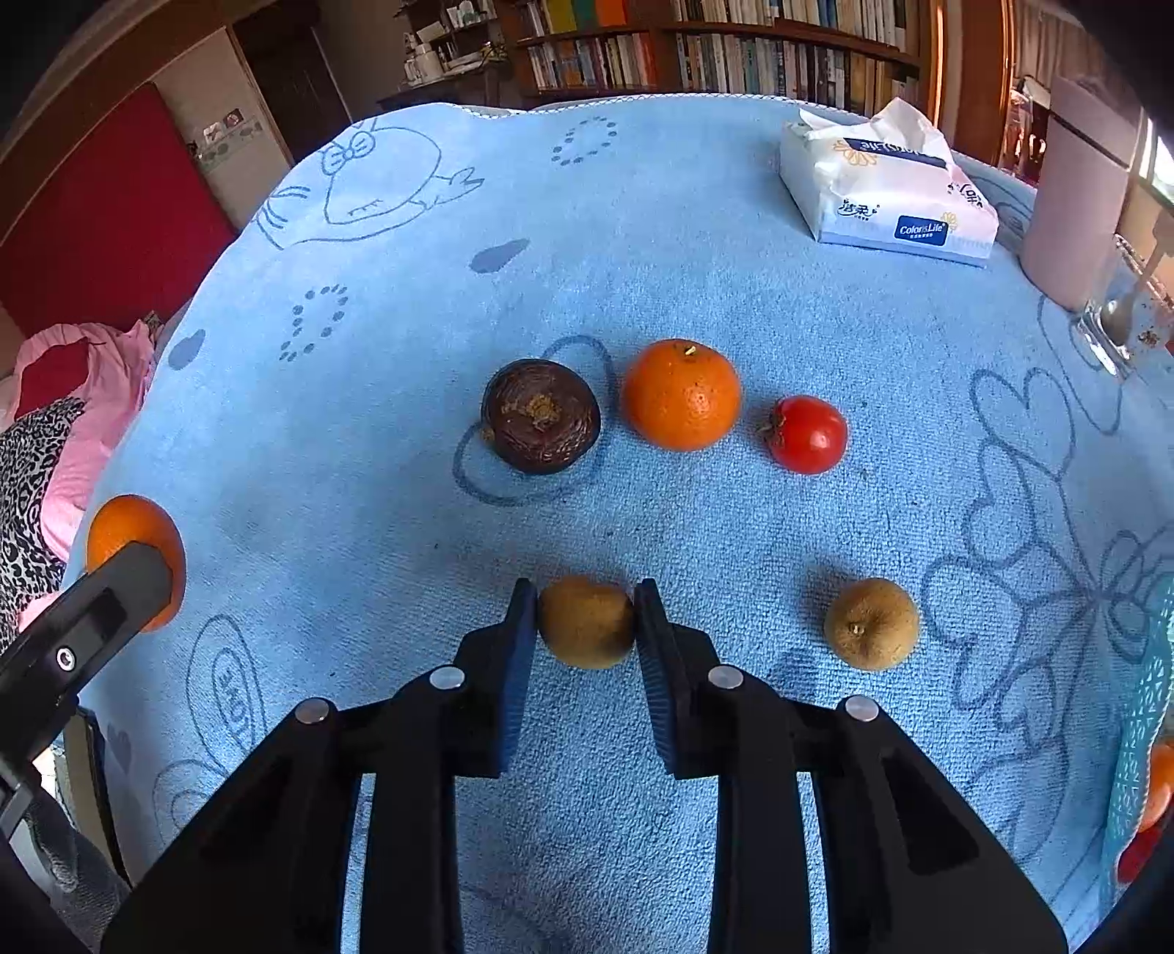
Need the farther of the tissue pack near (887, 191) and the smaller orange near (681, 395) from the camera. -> the tissue pack
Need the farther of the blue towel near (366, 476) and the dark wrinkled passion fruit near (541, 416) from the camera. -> the blue towel
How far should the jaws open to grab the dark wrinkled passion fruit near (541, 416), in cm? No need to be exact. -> 4 cm
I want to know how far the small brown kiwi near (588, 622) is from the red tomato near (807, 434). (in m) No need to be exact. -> 0.09 m
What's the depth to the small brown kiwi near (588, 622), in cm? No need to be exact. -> 11 cm
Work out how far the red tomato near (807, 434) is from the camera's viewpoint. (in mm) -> 129 mm
